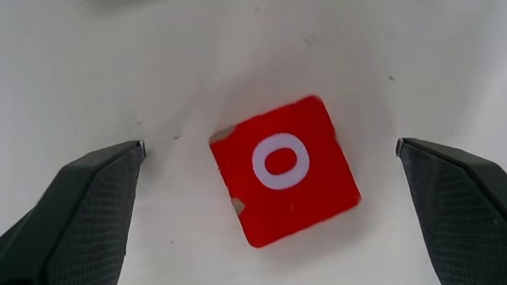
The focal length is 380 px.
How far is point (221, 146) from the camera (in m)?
0.102
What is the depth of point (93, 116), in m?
0.108
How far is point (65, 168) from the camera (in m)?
0.076
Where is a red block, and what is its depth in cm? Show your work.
Location: (286, 174)
Edges: (262, 114), (307, 227)
Span in pixels = √((307 − 262)² + (227 − 114)²) = 122 px
Physical span ≈ 3.2 cm
Distance = focal length × physical span / span in pixels = 380 × 3.2 / 122 = 10.0 cm
